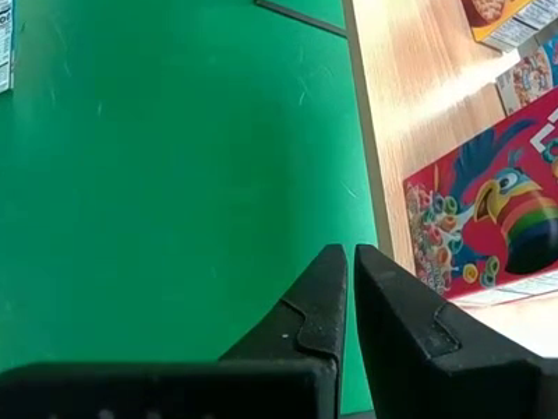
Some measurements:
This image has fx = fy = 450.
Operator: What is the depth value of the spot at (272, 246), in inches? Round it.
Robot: 15 in
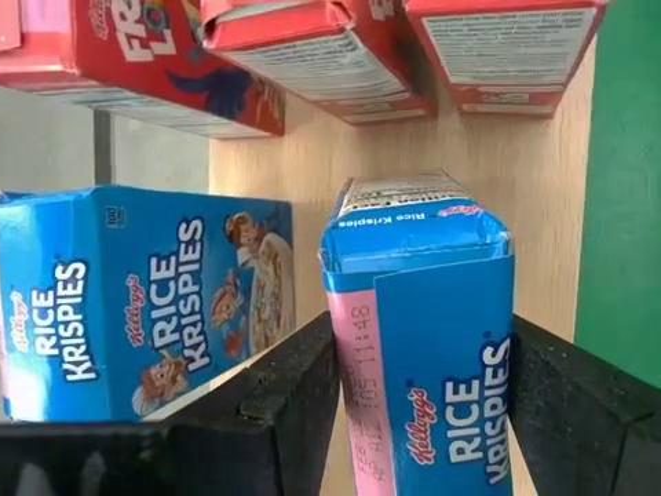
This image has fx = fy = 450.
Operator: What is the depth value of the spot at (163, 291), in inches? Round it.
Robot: 6 in
